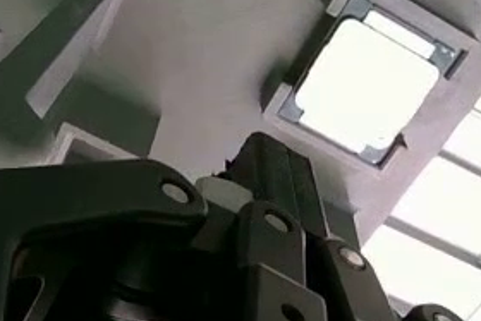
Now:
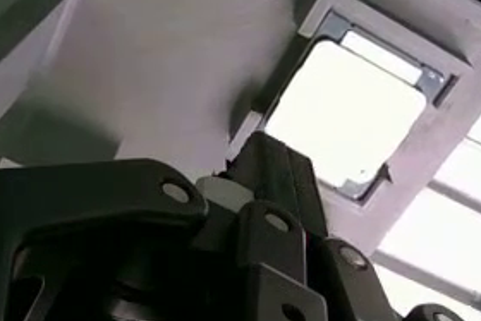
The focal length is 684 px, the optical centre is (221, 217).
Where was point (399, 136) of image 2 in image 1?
[414, 106]
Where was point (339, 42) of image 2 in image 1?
[362, 20]
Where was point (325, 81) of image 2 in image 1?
[349, 56]
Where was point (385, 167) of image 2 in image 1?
[401, 135]
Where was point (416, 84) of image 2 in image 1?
[430, 59]
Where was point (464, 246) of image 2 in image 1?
[472, 211]
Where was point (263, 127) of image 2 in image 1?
[293, 98]
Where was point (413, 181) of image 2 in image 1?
[425, 149]
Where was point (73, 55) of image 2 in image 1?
[122, 34]
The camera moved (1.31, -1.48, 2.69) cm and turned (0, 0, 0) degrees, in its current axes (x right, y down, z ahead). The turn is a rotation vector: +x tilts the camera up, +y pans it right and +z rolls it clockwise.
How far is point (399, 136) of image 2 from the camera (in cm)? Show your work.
Same point in image 1: (414, 106)
Lens distortion: small
Without the rotation = (414, 106) rotated by (0, 0, 0) degrees = (414, 106)
Parallax in y = 106 - 136 = -30 px
Pixels from centre = 106 - 217 = -111 px
Depth = (focal length × move down - pixels from centre × move ahead) / parallax = (684 × (-1.48) - (-111) × 2.69) / (-30) = (-1012.32 - (-298.59)) / (-30) = -713.73 / (-30) = 23.8 cm
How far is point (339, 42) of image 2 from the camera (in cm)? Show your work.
Same point in image 1: (362, 20)
Lens distortion: small
Without the rotation = (362, 20) rotated by (0, 0, 0) degrees = (362, 20)
Parallax in x = 362 - 339 = 23 px
Pixels from centre = 362 - 221 = 141 px
Depth = (focal length × move right - pixels from centre × move ahead) / parallax = (684 × 1.31 - 141 × 2.69) / 23 = (896.04 - 379.29) / 23 = 516.75 / 23 = 22.5 cm
